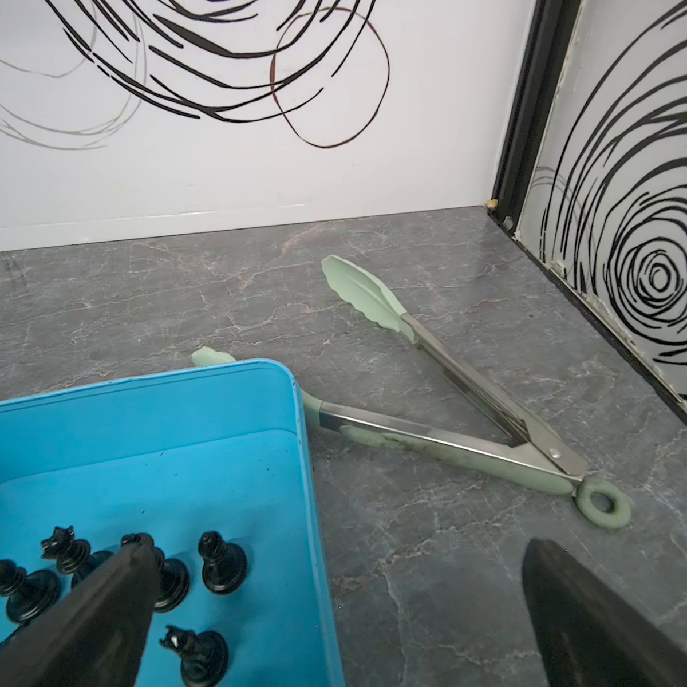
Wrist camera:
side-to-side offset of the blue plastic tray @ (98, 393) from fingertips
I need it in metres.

left 0.113 m

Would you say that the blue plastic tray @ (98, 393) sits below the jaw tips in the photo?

no

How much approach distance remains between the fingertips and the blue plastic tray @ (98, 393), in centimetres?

9.5 cm

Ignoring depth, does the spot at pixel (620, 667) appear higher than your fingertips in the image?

no

